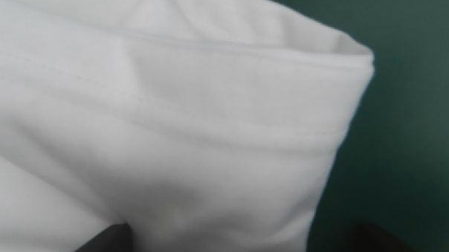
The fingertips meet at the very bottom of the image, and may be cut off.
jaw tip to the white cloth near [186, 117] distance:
4.9 centimeters
